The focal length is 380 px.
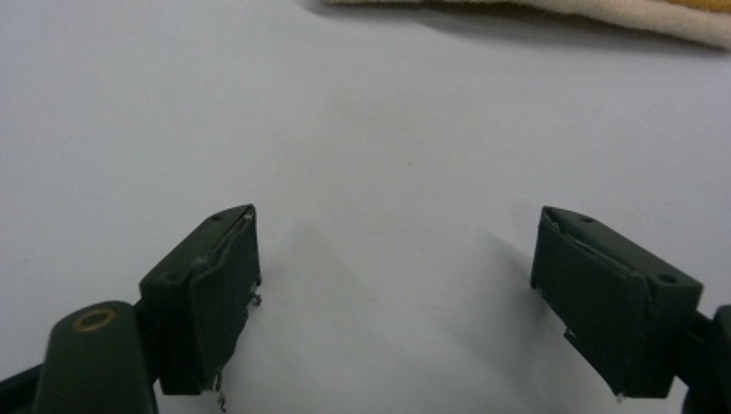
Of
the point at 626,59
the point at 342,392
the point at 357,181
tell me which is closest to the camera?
the point at 342,392

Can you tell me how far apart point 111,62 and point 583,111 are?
0.18 meters

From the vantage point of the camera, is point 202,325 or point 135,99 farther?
point 135,99

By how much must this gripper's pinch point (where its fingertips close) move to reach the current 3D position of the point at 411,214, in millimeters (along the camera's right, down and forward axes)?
(6, -4, 8)

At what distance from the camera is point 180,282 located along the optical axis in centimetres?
6.0

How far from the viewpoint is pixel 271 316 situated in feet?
0.34

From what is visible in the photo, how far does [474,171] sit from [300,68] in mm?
79

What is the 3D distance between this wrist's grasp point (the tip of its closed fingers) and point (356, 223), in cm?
1.3

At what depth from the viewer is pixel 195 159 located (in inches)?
4.99

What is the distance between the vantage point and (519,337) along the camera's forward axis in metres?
0.10

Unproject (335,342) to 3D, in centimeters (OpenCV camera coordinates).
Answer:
(-0.8, 3.7, 10.2)

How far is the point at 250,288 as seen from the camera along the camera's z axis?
88 mm

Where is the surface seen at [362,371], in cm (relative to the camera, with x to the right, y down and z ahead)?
(-0.1, 4.3, 9.8)

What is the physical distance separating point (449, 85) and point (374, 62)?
3.1 cm

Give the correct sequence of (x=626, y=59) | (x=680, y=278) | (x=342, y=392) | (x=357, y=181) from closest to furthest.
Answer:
(x=680, y=278)
(x=342, y=392)
(x=357, y=181)
(x=626, y=59)

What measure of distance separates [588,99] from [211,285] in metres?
0.15

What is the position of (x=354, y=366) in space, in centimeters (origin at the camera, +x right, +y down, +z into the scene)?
(-0.3, 4.2, 9.9)

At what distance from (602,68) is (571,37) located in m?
0.02

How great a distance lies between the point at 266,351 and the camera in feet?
0.33

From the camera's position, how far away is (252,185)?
12.3cm

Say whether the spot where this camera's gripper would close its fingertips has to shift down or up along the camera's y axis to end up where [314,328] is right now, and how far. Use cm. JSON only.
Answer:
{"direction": "down", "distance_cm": 2.7}

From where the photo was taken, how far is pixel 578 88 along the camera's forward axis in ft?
0.49

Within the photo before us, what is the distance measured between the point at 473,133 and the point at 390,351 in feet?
0.27

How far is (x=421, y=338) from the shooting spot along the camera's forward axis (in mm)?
103

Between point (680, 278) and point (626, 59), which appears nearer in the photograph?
point (680, 278)

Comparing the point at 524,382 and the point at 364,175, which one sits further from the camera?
the point at 364,175

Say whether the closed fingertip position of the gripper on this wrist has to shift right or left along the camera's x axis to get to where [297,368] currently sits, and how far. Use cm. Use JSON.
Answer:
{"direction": "left", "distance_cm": 2.7}
